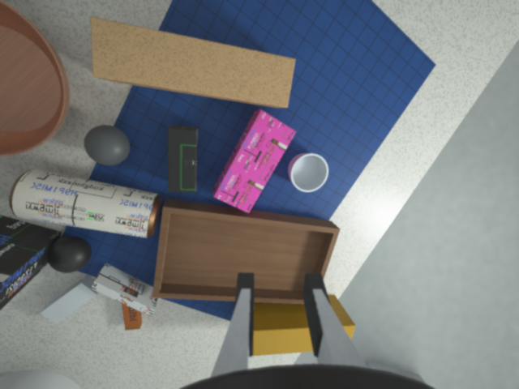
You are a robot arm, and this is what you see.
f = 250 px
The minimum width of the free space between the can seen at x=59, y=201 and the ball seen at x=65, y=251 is 0.023 m.
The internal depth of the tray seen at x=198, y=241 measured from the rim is 0.021 m.
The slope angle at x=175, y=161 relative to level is 0°.
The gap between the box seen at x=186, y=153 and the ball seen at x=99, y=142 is 0.042 m.
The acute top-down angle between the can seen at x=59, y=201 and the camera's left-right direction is 17°.
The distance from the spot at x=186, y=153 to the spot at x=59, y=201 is 0.133 m.
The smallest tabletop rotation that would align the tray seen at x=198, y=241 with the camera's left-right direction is 12°.
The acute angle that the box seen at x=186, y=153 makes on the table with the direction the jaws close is 85°.
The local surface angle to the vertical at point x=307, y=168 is 90°.
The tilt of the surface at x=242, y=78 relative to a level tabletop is 0°.
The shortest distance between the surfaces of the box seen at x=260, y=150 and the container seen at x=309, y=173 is 0.022 m.
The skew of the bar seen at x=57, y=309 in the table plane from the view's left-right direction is 34°.
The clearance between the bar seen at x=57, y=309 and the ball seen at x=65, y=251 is 0.024 m.
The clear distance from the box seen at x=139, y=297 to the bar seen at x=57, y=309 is 0.021 m.
